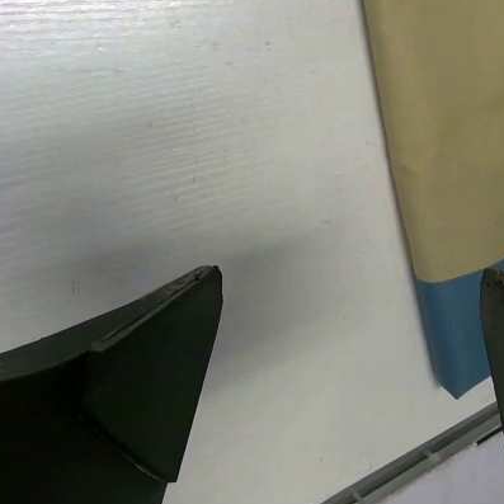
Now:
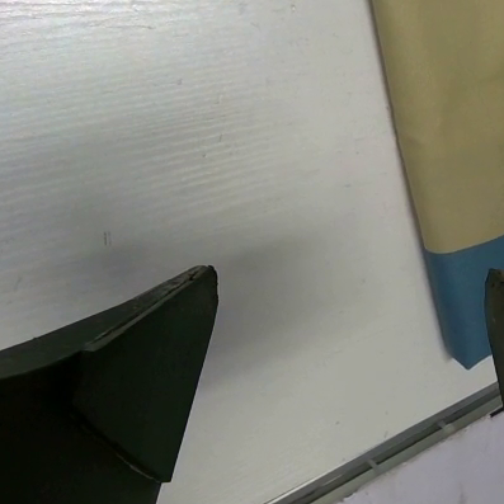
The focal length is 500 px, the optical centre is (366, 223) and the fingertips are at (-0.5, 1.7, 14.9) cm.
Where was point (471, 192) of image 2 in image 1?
[463, 221]
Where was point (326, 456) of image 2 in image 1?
[310, 490]
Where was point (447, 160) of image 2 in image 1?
[441, 189]
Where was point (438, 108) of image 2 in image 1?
[434, 137]
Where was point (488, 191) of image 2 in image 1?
[479, 220]
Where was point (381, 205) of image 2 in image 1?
[373, 234]
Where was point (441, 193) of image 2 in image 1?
[433, 222]
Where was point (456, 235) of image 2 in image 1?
[448, 264]
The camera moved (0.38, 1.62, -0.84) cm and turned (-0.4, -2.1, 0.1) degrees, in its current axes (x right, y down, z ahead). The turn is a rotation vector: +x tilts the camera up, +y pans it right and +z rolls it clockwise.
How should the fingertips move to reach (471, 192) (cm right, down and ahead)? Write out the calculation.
Match in image 1: (463, 221)
Lens distortion: small
Corrected for the turn = (463, 221) rotated by (0.4, 2.1, -0.1) degrees = (482, 217)
Shift in y = 217 - 192 = 25 px
Pixels from centre = 217 - 223 = -6 px
Depth = (focal length * move down - pixels from centre * move ahead) / shift = (500 * 1.62 - (-6) * (-0.84)) / 25 = (810 - 5.04) / 25 = 804.96 / 25 = 32.2 cm
Right of the camera = (x - centre x) * depth / focal length = (471 - 366) * 32.2 / 500 = 6.8 cm
Down from the camera = (y - centre y) * depth / focal length = (192 - 223) * 32.2 / 500 = -2.0 cm
From the fingertips = (right, down, depth) - fingertips = (6.8, -2.0, 32.2) - (-0.5, 1.7, 14.9) = (7.3, -3.7, 17.3) cm
Would closing now pinch that exact spot? no
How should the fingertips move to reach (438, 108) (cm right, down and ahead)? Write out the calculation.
Match in image 1: (434, 137)
Lens distortion: small
Corrected for the turn = (434, 137) rotated by (0.4, 2.1, -0.1) degrees = (453, 133)
Shift in y = 133 - 108 = 25 px
Pixels from centre = 133 - 223 = -90 px
Depth = (focal length * move down - pixels from centre * move ahead) / shift = (500 * 1.62 - (-90) * (-0.84)) / 25 = (810 - 75.6) / 25 = 734.4 / 25 = 29.4 cm
Right of the camera = (x - centre x) * depth / focal length = (438 - 366) * 29.4 / 500 = 4.2 cm
Down from the camera = (y - centre y) * depth / focal length = (108 - 223) * 29.4 / 500 = -6.8 cm
From the fingertips = (right, down, depth) - fingertips = (4.2, -6.8, 29.4) - (-0.5, 1.7, 14.9) = (4.7, -8.5, 14.5) cm
Would closing now pinch that exact spot? no
